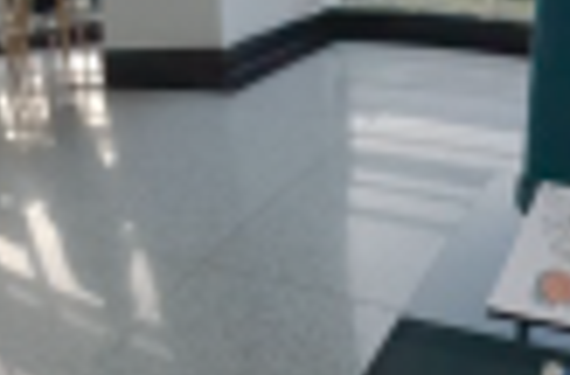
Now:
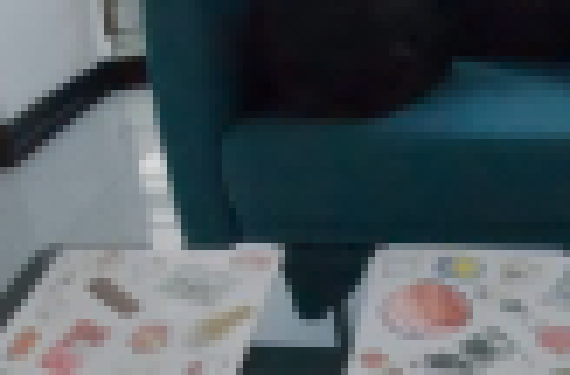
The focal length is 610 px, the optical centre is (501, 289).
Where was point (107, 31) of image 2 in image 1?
out of view
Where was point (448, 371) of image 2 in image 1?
out of view
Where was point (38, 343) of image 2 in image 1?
out of view
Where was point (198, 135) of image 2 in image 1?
out of view
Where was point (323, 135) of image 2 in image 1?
out of view
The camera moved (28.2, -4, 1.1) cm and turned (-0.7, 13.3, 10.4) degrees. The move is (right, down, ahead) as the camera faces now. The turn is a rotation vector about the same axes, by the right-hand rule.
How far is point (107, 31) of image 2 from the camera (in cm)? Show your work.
In image 1: out of view, so can't triangulate
Estimated depth ≈ 230.7 cm
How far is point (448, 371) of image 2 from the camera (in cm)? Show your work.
In image 1: out of view, so can't triangulate
Estimated depth ≈ 33.4 cm
